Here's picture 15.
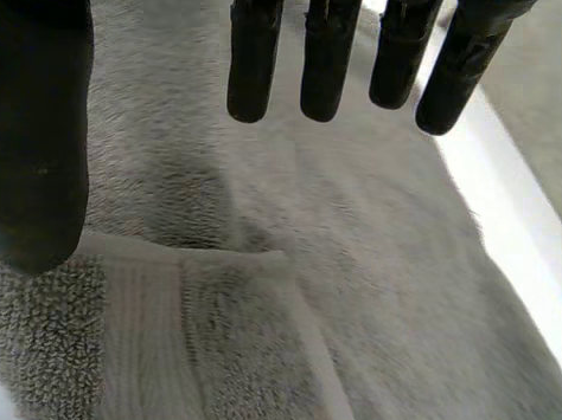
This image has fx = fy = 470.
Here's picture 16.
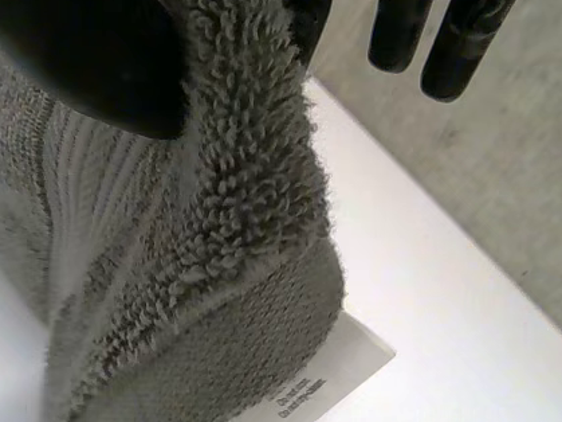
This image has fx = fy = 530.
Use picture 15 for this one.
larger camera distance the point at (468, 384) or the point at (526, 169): point at (526, 169)
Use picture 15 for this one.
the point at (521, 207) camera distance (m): 0.635
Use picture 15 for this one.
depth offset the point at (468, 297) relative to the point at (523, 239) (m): -0.253
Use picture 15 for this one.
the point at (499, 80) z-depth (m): 0.843
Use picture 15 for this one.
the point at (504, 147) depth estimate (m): 0.736
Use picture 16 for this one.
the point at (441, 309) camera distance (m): 0.577
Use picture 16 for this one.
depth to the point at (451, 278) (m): 0.621
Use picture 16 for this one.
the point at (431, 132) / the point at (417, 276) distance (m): 0.217
